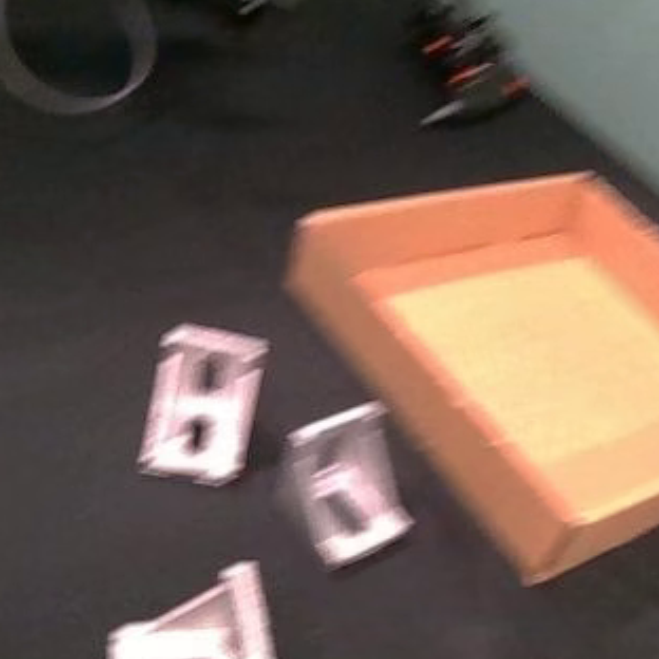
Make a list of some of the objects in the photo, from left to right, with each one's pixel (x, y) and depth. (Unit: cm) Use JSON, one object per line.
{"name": "silver metal bracket", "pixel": [208, 381], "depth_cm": 34.0}
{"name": "silver metal bracket", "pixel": [339, 480], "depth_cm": 33.6}

